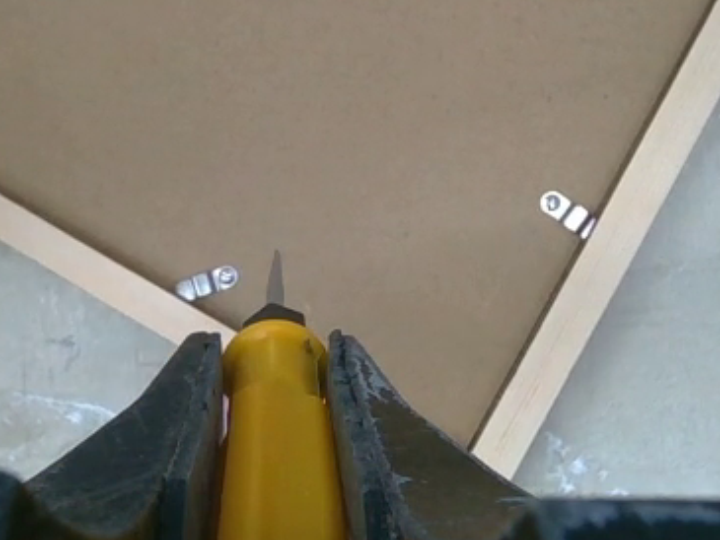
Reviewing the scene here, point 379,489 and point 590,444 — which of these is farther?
point 590,444

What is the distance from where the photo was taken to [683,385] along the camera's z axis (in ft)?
0.97

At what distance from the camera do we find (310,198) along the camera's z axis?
0.30m

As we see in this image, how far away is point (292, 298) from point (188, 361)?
0.571 feet

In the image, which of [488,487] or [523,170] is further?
[523,170]

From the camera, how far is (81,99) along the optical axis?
305mm

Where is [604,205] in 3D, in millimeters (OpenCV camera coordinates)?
(79, -21, 287)

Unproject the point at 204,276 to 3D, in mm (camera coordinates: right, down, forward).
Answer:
(-56, 2, 304)

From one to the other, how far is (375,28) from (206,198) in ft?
0.28

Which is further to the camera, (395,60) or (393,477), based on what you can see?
(395,60)

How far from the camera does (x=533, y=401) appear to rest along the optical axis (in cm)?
28.8

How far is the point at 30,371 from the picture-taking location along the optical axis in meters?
0.32

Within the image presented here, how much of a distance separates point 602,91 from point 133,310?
0.590ft

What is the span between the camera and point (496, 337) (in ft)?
0.97

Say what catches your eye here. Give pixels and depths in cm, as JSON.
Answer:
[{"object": "yellow-handled screwdriver", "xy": [275, 472], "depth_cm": 10.5}]

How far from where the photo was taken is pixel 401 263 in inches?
11.69

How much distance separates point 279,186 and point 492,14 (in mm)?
94

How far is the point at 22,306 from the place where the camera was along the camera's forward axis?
1.044 feet
